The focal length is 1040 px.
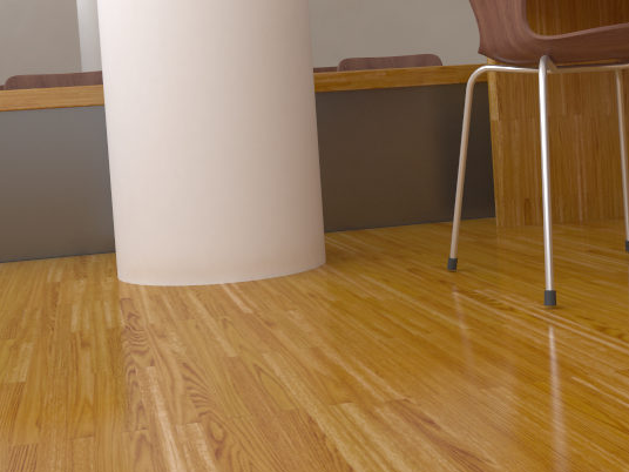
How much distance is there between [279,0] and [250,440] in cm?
116

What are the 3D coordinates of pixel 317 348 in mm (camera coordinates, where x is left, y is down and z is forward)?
(-4, 145, 1366)

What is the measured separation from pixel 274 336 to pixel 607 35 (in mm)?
659

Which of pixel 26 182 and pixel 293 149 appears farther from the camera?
pixel 26 182

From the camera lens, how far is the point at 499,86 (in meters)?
2.49

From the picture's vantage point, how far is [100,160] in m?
2.55

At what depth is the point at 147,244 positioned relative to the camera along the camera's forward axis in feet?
6.52

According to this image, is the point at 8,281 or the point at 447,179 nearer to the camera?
the point at 8,281

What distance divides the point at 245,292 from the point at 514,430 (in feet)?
3.02

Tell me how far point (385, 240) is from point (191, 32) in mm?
770

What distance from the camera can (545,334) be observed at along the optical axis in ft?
4.45

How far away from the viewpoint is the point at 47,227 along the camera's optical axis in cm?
254

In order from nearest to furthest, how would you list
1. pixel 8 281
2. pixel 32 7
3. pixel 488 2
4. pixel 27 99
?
1. pixel 488 2
2. pixel 8 281
3. pixel 27 99
4. pixel 32 7

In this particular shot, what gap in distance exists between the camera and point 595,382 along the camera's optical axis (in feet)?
3.65

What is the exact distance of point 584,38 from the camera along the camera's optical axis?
1525 mm

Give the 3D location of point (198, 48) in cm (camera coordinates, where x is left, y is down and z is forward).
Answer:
(21, -35, 191)

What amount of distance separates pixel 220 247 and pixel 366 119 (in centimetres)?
86

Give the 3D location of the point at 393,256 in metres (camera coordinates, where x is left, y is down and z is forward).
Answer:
(-0.16, 0.04, 2.16)

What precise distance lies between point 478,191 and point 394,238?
422mm

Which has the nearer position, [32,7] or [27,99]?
[27,99]

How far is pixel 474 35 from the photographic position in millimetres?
14129

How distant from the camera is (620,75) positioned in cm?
188

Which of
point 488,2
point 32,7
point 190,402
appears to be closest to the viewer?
point 190,402
